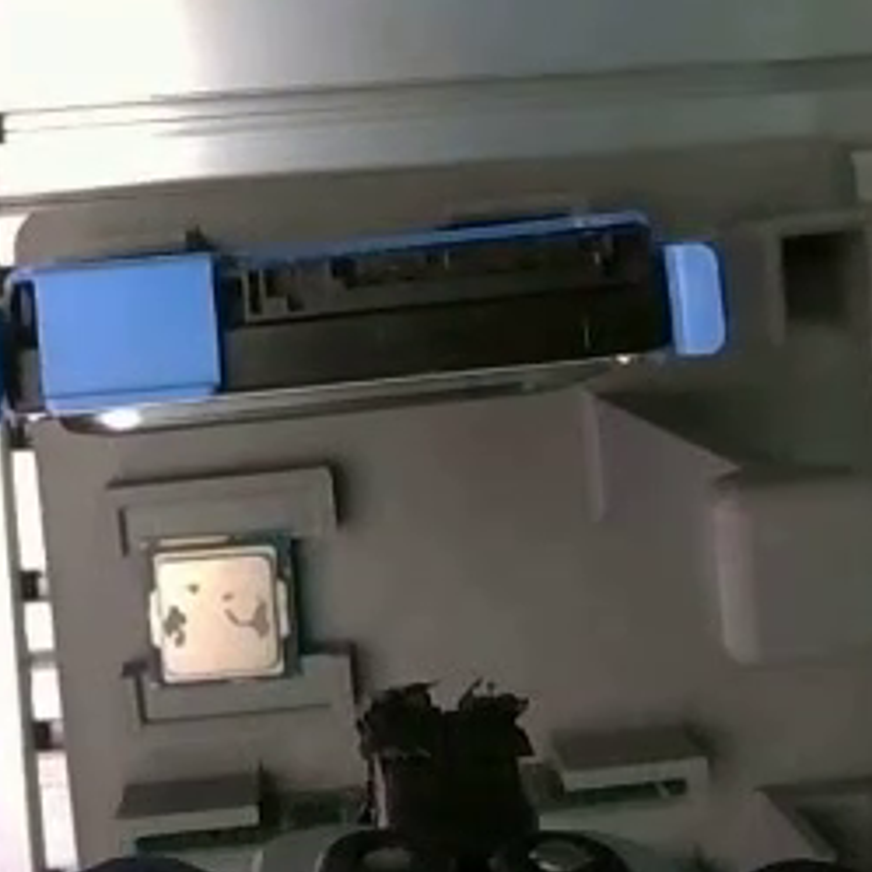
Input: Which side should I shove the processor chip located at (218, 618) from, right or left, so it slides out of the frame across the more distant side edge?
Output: Left
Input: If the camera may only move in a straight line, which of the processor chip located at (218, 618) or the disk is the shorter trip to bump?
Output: The disk
